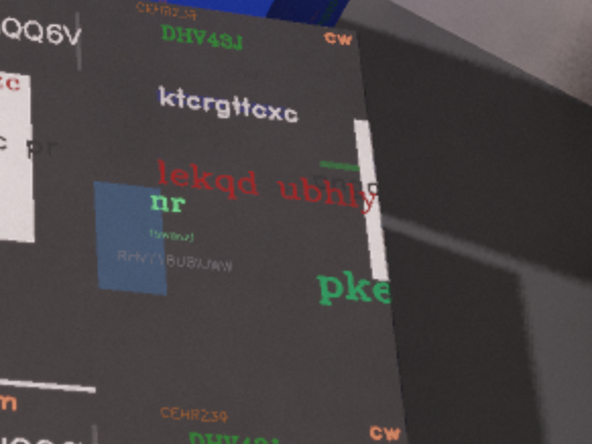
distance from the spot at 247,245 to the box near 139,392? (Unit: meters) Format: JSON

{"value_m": 0.045}

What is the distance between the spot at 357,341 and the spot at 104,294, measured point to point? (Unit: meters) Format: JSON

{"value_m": 0.054}

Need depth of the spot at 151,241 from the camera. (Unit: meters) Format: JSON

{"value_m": 0.447}

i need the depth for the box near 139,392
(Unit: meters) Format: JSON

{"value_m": 0.427}

